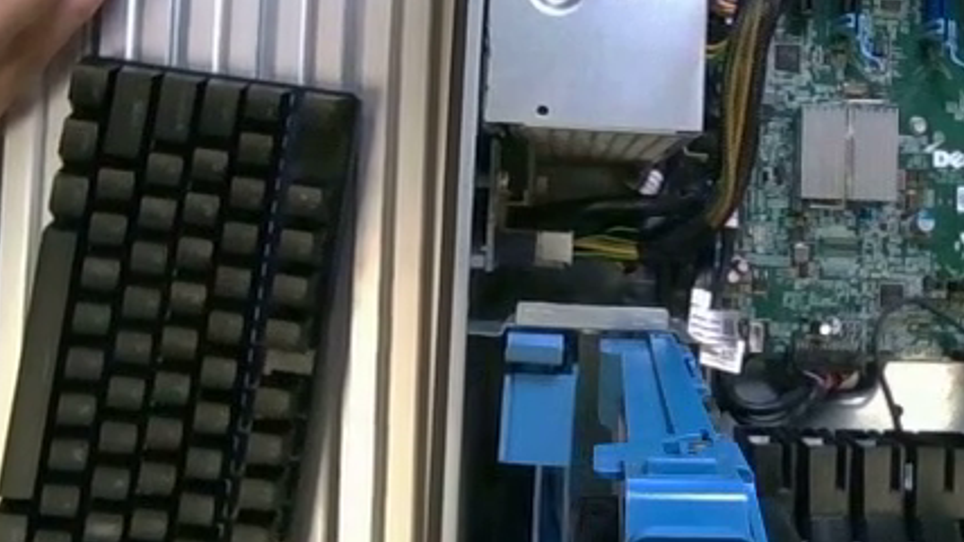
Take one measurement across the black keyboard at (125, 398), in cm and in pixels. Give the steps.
Physical span: about 12.3 cm
Edges: (18, 381), (307, 429)
Span in pixels = sqrt((307 - 18)^2 + (429 - 381)^2) = 293 px
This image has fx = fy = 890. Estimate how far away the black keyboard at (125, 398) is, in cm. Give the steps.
Distance = focal length * physical span / span in pixels = 890 * 12.3 / 293 = 37.4 cm
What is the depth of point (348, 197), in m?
0.41
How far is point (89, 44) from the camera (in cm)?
41.4
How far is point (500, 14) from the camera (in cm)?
25.4
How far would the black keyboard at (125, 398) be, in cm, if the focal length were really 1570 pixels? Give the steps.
Distance = focal length * physical span / span in pixels = 1570 * 12.3 / 293 = 65.9 cm
